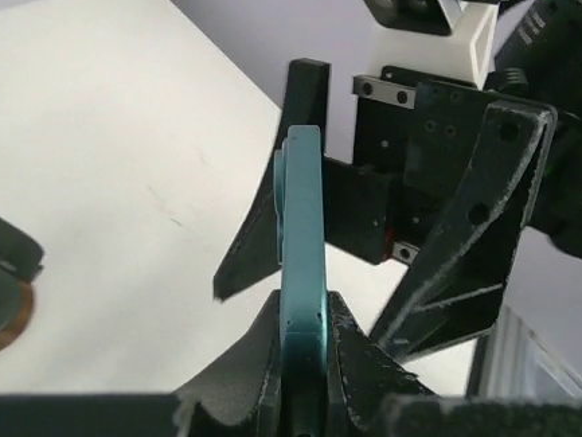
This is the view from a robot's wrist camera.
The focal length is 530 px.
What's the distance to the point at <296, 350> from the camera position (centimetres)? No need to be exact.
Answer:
9 cm
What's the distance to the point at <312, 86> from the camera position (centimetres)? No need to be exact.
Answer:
26 cm
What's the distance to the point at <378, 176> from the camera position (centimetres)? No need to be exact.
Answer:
26 cm
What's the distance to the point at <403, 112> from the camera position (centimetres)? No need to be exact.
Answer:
25 cm
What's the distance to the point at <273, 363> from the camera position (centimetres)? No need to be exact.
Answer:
9 cm
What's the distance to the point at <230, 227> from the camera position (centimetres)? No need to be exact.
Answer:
59 cm
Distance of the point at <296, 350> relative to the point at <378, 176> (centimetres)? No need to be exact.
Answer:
18 cm
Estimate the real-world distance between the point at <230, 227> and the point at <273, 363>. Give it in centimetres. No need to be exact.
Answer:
50 cm
